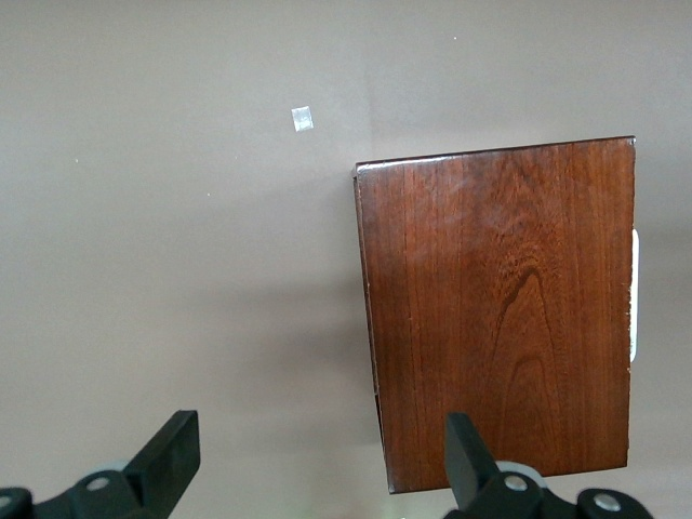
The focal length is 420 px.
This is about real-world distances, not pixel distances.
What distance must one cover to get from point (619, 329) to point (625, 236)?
9.3 centimetres

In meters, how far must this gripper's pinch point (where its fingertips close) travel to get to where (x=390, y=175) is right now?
0.263

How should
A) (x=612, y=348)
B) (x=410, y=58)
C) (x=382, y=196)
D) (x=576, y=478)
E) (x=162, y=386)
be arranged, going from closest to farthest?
(x=382, y=196)
(x=612, y=348)
(x=410, y=58)
(x=162, y=386)
(x=576, y=478)

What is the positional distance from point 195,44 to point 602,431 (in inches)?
26.32

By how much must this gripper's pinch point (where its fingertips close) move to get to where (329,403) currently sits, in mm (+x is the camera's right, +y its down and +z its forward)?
(-21, 152, 478)

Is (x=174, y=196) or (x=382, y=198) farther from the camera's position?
(x=174, y=196)

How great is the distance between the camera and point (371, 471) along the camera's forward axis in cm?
66.5

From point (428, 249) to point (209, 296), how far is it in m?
0.357

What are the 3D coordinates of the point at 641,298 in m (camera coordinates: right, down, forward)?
(0.441, 0.052, 0.626)

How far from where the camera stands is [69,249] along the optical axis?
0.591m

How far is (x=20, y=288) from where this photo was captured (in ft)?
1.965

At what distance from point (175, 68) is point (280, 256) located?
0.939 ft

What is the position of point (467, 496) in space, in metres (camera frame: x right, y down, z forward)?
(0.035, 0.069, 0.122)

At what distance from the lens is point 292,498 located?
0.671 metres

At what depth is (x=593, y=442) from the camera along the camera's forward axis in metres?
0.436

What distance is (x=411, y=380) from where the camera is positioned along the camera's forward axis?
16.39 inches

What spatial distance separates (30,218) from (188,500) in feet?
1.599

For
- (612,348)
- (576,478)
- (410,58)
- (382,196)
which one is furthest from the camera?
(576,478)

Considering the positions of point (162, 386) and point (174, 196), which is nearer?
point (174, 196)

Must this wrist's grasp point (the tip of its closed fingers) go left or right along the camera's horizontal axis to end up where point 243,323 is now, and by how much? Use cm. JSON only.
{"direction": "left", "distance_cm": 14.5}

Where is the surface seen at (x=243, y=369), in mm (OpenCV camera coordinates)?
(-159, 158, 629)

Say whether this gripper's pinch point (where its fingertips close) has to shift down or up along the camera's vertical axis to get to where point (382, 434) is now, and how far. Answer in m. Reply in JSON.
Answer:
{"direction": "down", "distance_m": 0.113}

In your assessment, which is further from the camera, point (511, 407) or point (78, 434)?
point (78, 434)

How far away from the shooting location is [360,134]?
573 millimetres

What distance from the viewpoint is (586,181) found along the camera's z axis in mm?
385

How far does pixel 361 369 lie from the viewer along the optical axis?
63.4 centimetres

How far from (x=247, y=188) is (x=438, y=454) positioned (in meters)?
0.411
